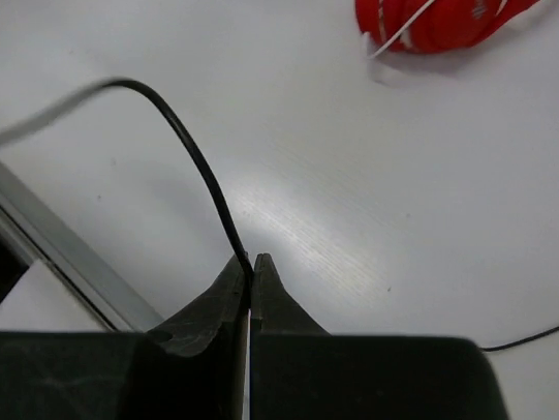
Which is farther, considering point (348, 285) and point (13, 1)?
point (13, 1)

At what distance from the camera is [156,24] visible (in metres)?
0.478

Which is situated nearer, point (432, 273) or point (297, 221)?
point (432, 273)

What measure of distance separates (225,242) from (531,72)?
0.977 ft

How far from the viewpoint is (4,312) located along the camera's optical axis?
40.0cm

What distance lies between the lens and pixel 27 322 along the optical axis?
0.389 m

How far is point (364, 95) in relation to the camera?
1.231 ft

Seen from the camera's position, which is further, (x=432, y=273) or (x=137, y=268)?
(x=137, y=268)

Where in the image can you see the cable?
(188, 141)

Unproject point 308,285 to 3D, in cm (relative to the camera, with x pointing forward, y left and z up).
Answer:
(33.4, -2.4, -6.2)

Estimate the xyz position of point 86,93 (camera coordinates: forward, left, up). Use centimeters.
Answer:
(47.4, 23.0, 13.8)

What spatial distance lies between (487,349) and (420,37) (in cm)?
24.4

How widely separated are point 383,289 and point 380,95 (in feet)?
0.571

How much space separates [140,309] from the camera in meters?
0.370

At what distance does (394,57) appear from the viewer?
38.0cm

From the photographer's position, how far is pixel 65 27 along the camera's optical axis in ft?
1.718

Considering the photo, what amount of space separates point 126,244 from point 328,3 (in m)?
0.320

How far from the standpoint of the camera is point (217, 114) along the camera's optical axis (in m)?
0.413
